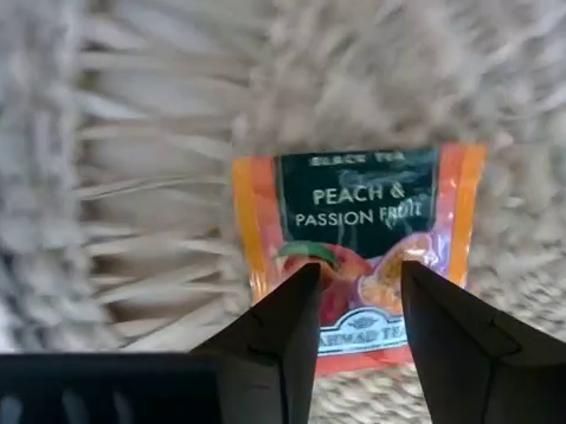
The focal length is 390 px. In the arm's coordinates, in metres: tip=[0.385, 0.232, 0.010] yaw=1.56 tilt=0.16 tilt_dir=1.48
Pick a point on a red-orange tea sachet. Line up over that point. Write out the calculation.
Red-orange tea sachet: at (357, 199)
Spot straight below the gripper: (364, 281)
Gap right in the image ≈ -0.002 m
Gap up in the image ≈ 0.025 m
Image right, in the arm's axes = (cos(yaw), sin(yaw)) = (cos(1.56), sin(1.56)) = (0.011, 1.000)
Image up, in the arm's axes = (-sin(yaw), cos(yaw)) = (-1.000, 0.011)
Move = gap right × image right + gap up × image up = -0.002 × (0.011, 1.000) + 0.025 × (-1.000, 0.011) = (-0.025, -0.002) m
New position = tip + move = (0.385, 0.232) + (-0.025, -0.002) = (0.360, 0.230) m
Length of the move = √((-0.025)² + (-0.002)²) = 0.025 m
Lined up before moving (within 0.02 m)? 0.025 ≥ 0.02, so no
